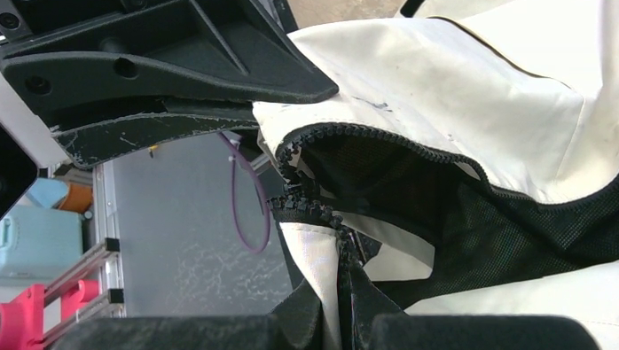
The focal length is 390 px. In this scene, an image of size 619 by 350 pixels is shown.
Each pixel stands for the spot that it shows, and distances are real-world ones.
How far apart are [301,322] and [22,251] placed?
2602mm

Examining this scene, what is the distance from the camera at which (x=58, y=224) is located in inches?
93.79

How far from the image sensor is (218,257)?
62.5cm

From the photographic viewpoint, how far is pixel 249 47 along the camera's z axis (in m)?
0.16

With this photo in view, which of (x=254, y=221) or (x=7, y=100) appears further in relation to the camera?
(x=254, y=221)

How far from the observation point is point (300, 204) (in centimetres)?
12.9

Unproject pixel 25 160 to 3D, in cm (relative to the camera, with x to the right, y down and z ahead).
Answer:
(-12.5, -0.6, 17.9)

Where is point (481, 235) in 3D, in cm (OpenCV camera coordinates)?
(18.2, 6.3, 38.8)

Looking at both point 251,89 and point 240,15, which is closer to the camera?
point 251,89

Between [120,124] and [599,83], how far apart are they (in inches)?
13.34

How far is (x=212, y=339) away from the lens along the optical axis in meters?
0.04

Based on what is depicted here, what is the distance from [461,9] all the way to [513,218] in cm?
26.1

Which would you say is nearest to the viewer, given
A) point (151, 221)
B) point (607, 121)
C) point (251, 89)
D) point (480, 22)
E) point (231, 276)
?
point (251, 89)

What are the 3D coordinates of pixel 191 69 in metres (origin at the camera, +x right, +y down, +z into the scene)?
(-0.044, -0.040, 0.151)

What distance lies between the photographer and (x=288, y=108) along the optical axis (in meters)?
0.14

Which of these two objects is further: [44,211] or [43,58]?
[44,211]

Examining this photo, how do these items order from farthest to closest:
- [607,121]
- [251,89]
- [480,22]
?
[480,22], [607,121], [251,89]

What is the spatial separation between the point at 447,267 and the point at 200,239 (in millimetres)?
421

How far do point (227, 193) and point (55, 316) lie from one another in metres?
0.55

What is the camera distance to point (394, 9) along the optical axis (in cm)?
54.2

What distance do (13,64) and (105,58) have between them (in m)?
0.03

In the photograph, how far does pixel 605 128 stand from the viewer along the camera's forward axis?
0.29 m

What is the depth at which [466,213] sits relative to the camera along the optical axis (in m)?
0.40
